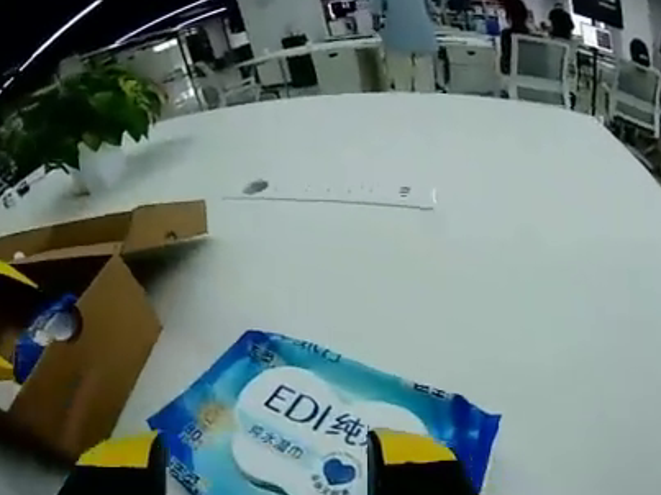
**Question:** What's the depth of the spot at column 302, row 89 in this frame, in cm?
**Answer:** 435.4 centimetres.

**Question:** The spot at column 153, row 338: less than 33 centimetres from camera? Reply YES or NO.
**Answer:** YES.

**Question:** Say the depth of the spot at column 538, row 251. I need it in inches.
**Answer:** 12.1 inches.

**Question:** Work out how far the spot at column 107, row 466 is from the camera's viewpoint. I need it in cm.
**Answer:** 6.5 centimetres.

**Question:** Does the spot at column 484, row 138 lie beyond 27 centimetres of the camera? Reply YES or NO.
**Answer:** YES.

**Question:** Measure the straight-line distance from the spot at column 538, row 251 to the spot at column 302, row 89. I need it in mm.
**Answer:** 4615 millimetres.

